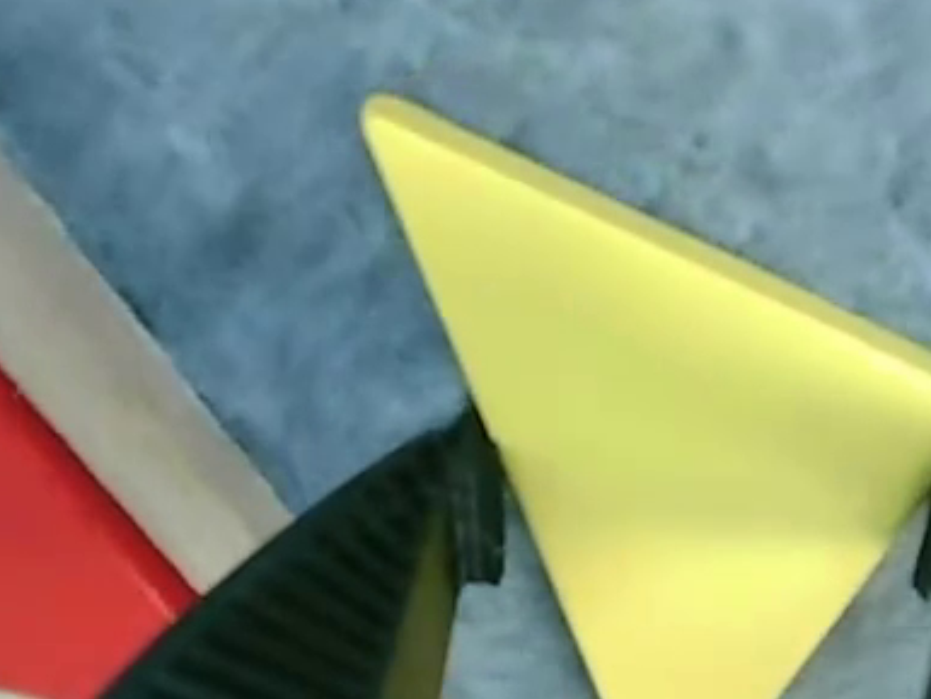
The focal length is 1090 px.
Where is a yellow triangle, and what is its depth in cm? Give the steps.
Position in the image: (721, 443)
Edges: (508, 466), (858, 319)
Span in the image = sqrt((858 - 508)**2 + (466 - 319)**2) = 380 px
True span ~ 4.0 cm
Depth = focal length * true span / span in the image = 1090 * 4.0 / 380 = 11.5 cm
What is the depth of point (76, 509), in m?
0.11
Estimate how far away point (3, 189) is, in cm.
10.8
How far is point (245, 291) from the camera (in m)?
0.11
